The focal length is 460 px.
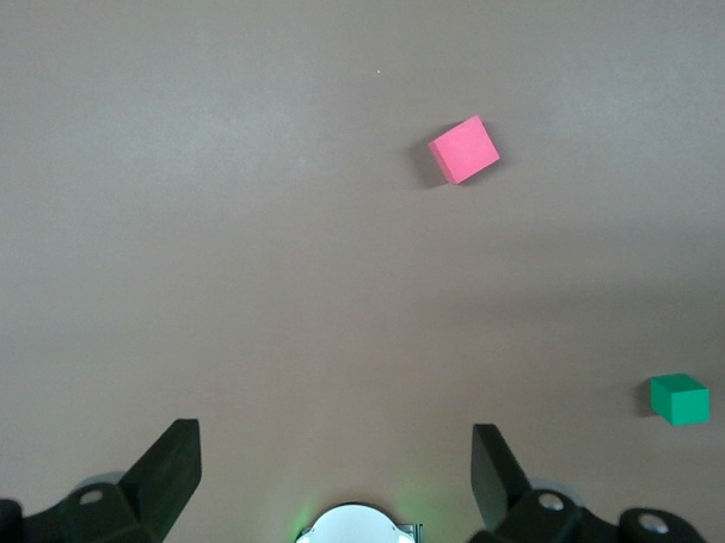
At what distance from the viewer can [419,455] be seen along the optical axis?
27.54 inches

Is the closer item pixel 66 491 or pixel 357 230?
pixel 357 230

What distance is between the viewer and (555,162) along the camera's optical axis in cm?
60.6

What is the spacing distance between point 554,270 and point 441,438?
0.298 meters

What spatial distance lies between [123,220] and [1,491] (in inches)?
19.65

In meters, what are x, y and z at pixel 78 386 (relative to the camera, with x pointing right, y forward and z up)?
(-0.431, 0.697, -0.174)

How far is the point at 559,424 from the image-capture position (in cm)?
68.0

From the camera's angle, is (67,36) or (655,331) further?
(655,331)

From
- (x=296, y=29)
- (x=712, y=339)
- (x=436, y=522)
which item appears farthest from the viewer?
(x=436, y=522)

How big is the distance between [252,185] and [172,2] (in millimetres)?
246

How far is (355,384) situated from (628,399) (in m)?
0.401

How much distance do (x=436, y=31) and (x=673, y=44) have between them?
0.968 feet

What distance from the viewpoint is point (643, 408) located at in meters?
0.671

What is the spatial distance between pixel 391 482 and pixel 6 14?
0.832 m

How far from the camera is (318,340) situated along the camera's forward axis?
2.192 ft

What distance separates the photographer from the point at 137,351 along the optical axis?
2.238 feet

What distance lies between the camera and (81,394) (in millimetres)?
700

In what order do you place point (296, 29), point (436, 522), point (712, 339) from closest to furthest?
point (296, 29), point (712, 339), point (436, 522)

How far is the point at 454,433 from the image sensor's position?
69.0 centimetres

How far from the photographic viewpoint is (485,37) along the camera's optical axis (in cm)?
57.9

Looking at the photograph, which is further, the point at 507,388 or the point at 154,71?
the point at 507,388

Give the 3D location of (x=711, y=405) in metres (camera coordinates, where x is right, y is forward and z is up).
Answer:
(0.510, 0.666, -0.196)

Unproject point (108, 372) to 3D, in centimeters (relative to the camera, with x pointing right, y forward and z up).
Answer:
(-38.2, 69.1, -15.2)
